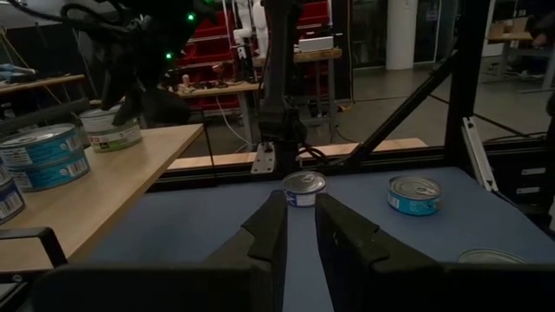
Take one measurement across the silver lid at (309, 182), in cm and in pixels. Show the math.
Real span: about 8.1 cm
Endpoints: (284, 182), (325, 182)
Span in the image = 325 - 284 = 41 px
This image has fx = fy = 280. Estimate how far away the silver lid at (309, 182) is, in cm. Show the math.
Depth = focal length * real span / span in the image = 280 * 8.1 / 41 = 55.3 cm
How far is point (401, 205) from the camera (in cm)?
46.4
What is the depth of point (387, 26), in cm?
467.6
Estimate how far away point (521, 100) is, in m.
3.61
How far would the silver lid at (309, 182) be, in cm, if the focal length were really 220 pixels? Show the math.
Depth = focal length * real span / span in the image = 220 * 8.1 / 41 = 43.5 cm
